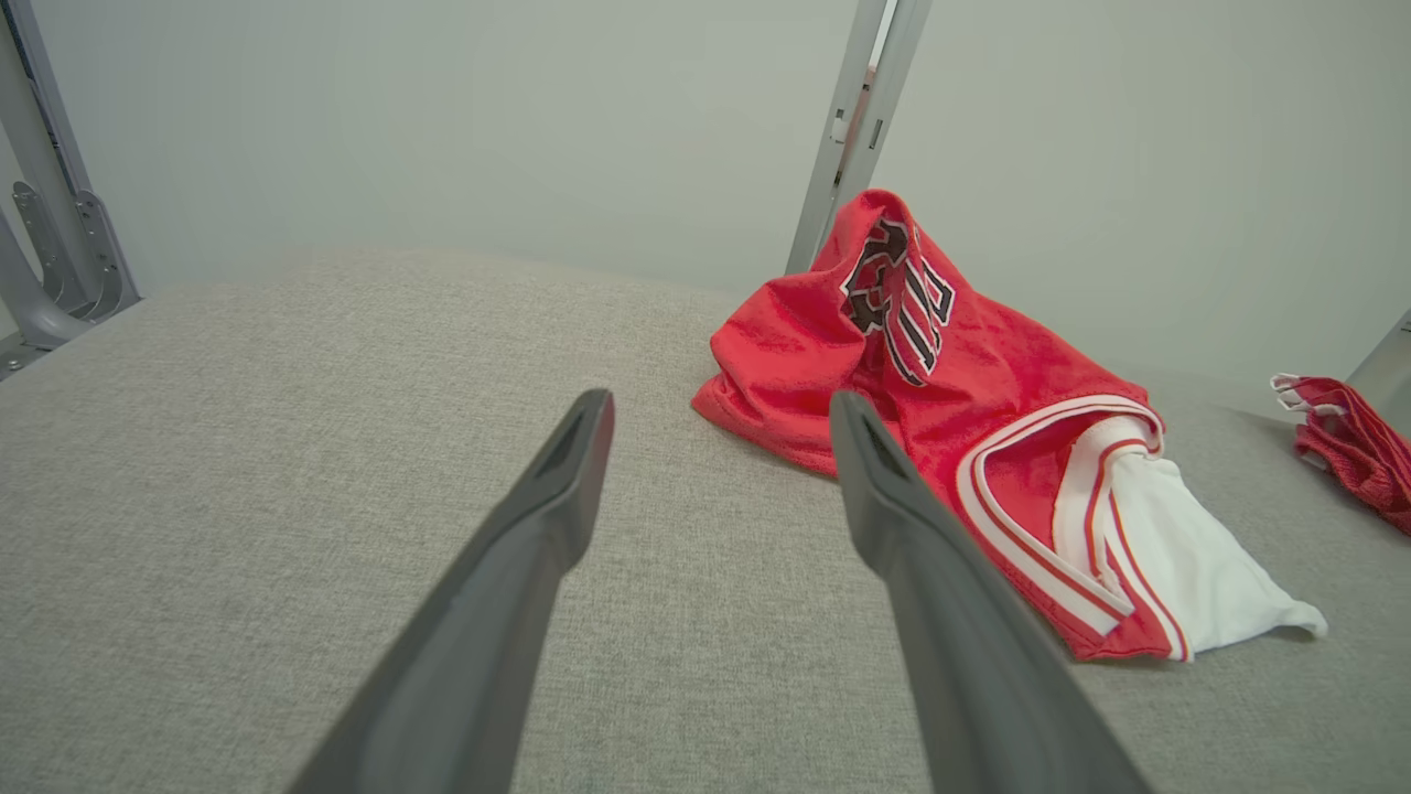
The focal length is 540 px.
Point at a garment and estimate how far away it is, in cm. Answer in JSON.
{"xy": [969, 418], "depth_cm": 28.9}
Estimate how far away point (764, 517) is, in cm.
24.9
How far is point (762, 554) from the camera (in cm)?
23.3
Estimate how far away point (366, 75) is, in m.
0.63
